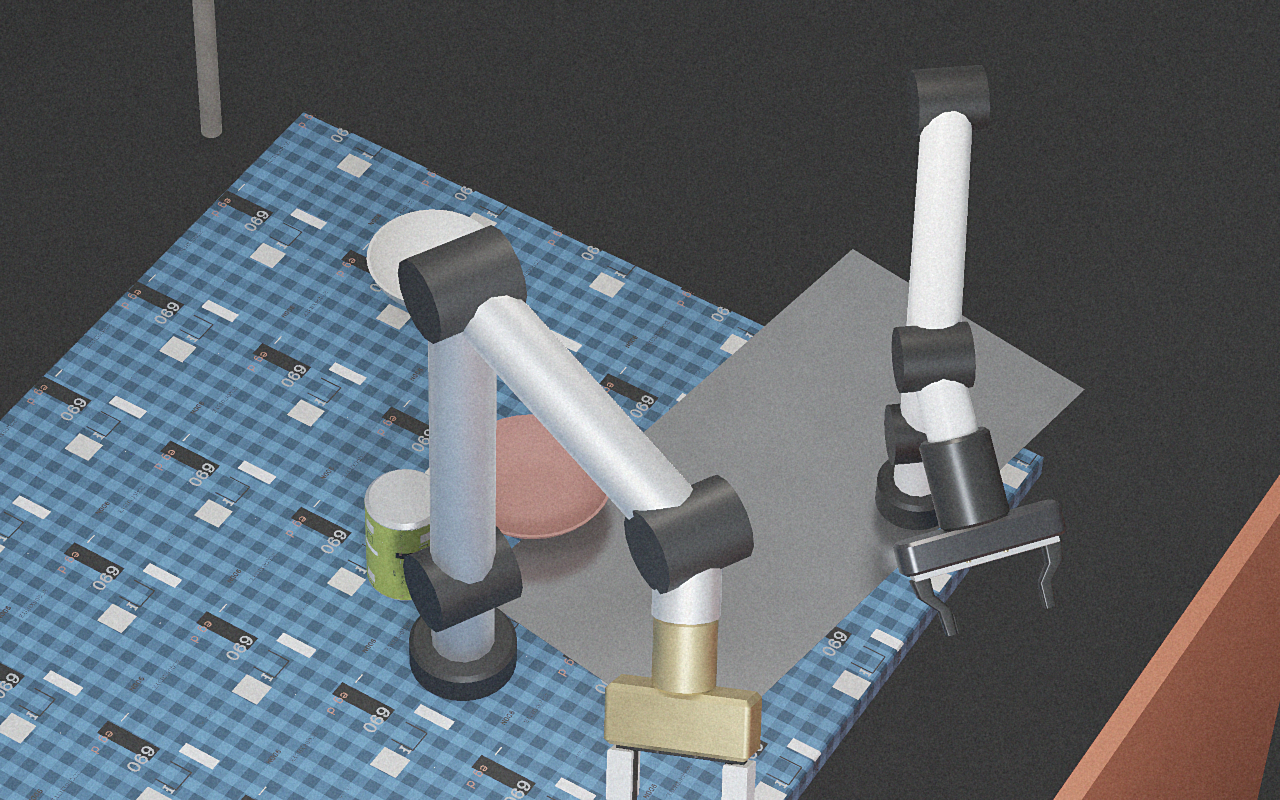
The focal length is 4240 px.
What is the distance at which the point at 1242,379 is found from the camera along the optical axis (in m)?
5.426

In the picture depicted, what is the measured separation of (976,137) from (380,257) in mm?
1655

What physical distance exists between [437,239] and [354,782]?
0.671 m

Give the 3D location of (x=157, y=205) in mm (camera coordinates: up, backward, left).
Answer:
(256, -5579, 635)

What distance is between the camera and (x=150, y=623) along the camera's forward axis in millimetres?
3937

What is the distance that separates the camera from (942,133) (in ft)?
12.114

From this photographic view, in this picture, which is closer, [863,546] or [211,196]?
[863,546]

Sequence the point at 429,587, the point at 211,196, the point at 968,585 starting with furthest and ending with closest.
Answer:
the point at 211,196 → the point at 968,585 → the point at 429,587

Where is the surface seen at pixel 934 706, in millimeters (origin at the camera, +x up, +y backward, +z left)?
(-365, -5058, -351)

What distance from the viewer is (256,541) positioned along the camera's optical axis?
4.006 meters

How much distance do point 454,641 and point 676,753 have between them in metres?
0.337

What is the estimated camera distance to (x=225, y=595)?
396.1 cm

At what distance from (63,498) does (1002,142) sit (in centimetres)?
201.2

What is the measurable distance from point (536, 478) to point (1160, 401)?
1.538 meters

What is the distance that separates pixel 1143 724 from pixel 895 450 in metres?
0.430

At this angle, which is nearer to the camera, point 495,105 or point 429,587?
point 429,587

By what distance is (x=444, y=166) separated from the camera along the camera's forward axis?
18.512 feet

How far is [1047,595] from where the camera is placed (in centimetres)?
367.6

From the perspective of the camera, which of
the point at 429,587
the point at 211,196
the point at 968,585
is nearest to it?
the point at 429,587

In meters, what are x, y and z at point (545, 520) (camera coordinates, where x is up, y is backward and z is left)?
(-0.114, -4.028, 0.090)

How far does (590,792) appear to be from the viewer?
12.536 ft

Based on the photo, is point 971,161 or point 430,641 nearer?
point 430,641

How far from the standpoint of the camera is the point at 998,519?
3.647 m
